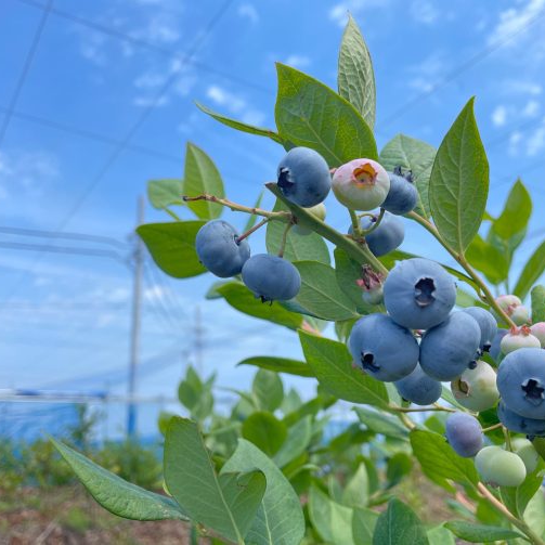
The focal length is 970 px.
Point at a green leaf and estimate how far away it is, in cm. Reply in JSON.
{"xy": [459, 182], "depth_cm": 23.3}
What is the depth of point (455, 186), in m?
0.234
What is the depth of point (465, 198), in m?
0.235
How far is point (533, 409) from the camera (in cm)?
21.1
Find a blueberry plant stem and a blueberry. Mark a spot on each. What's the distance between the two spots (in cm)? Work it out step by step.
Blueberry plant stem: at (465, 267), depth ≈ 24.5 cm
Blueberry: at (535, 383), depth ≈ 21.2 cm
Gap in the image plane ≈ 2.7 cm
Depth gap = 24.5 − 21.2 = 3.3 cm
Total distance = √(gap in the image plane² + depth gap²) = √(2.7² + 3.3²) = 4.3 cm
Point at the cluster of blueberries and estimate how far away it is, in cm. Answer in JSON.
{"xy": [427, 320], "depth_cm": 21.3}
